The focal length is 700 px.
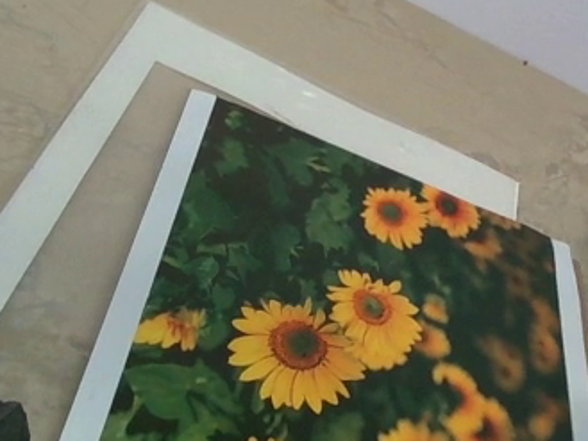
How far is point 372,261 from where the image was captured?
1.414ft

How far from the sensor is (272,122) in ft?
1.51

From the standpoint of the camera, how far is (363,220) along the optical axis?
44.7 cm

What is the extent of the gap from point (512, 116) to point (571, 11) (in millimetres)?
110

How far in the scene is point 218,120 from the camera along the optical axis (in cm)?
44.3

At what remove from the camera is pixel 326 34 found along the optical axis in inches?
21.25

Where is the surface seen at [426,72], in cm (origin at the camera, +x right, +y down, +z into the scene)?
(10.9, -12.3, 56.6)

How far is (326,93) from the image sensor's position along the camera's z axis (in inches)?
19.82

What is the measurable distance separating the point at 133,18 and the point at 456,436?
0.33 m

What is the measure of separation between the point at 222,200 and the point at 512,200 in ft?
0.77

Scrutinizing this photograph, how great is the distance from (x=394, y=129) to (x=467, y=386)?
197 mm

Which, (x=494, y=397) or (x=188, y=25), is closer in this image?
(x=494, y=397)

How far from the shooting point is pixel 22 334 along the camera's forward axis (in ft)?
1.10

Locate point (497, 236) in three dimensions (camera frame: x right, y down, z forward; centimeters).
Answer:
(14.5, 1.1, 48.8)

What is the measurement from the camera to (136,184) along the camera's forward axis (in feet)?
1.32

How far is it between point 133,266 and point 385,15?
334 millimetres

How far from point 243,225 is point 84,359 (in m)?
0.12

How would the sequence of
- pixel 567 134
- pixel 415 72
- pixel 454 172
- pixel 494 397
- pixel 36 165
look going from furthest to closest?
pixel 567 134 → pixel 415 72 → pixel 454 172 → pixel 494 397 → pixel 36 165

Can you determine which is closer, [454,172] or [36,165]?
[36,165]

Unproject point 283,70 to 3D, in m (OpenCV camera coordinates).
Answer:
(-0.007, -0.108, 0.498)

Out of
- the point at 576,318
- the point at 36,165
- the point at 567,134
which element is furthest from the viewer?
the point at 567,134

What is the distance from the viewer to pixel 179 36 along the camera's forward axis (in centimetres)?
47.7

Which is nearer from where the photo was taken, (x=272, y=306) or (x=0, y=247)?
(x=0, y=247)
